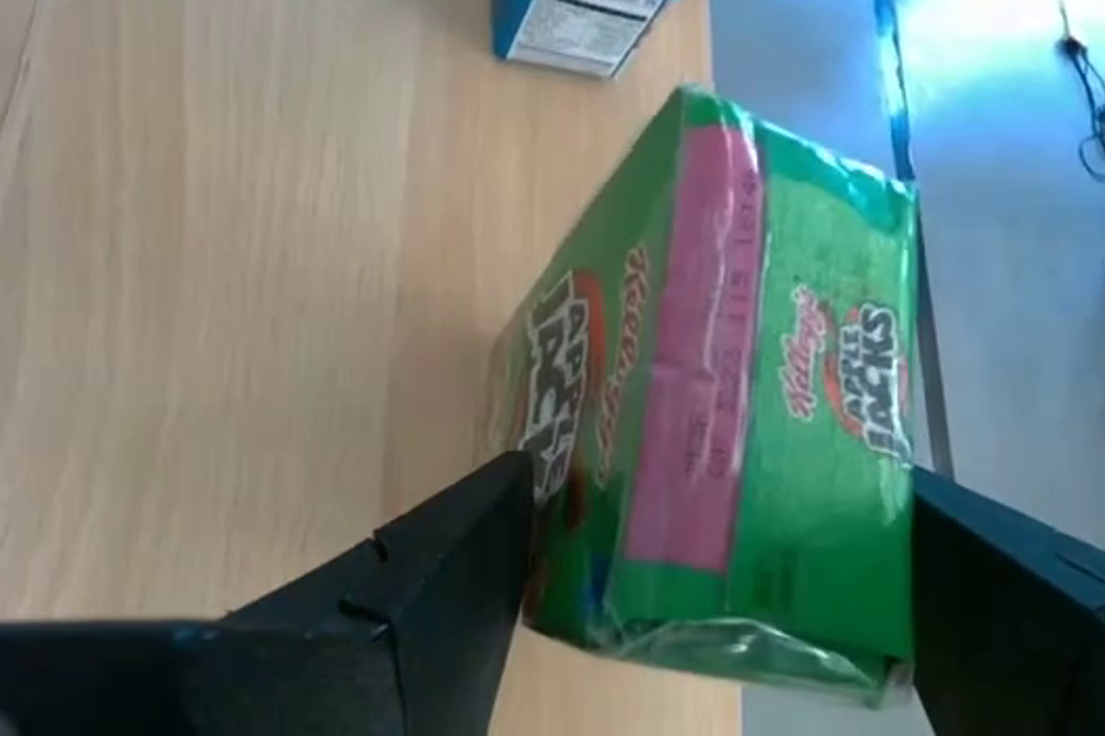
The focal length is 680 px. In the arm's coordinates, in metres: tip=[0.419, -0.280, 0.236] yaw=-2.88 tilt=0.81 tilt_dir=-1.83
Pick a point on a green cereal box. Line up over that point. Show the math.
Green cereal box: at (726, 474)
Going straight down, the gripper lands at: (701, 474)
Offset right in the image ≈ -0.015 m (measured in the arm's xy plane; from this camera angle, the point appears right of the landing spot)
Offset up in the image ≈ -0.005 m
Image right, in the arm's axes = (cos(yaw), sin(yaw)) = (cos(-2.88), sin(-2.88)) = (-0.966, -0.259)
Image up, in the arm's axes = (-sin(yaw), cos(yaw)) = (0.259, -0.966)
Move = offset right × image right + offset up × image up = -0.015 × (-0.966, -0.259) + (-0.005) × (0.259, -0.966) = (0.013, 0.009) m
Target = tip + move = (0.419, -0.280) + (0.013, 0.009) = (0.432, -0.271) m
Distance to move = √(0.013² + 0.009²) = 0.016 m
Lined up to begin with (within 0.02 m)? 0.016 < 0.02, so yes
